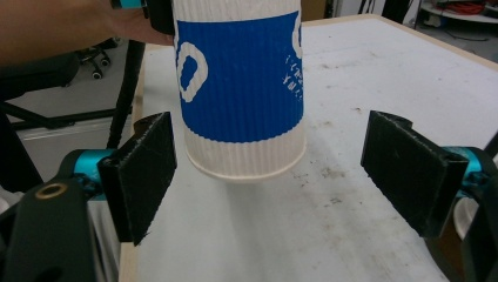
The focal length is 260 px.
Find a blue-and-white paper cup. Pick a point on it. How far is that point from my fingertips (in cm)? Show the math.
Where the fingertips would meet: at (269, 160), depth ≈ 11.2 cm
Blue-and-white paper cup: at (237, 40), depth ≈ 9.9 cm
Forward = object depth − fingertip depth = 9.9 − 11.2 = -1.3 cm
Right of the fingertips ≈ -1.3 cm
Down from the fingertips ≈ -4.7 cm
Total distance = √(forward² + right² + down²) = √((-1.3)² + (-1.3)² + (-4.7)²) = 5.0 cm
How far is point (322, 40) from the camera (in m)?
0.483
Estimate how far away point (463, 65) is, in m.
0.389
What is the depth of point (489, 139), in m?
0.264
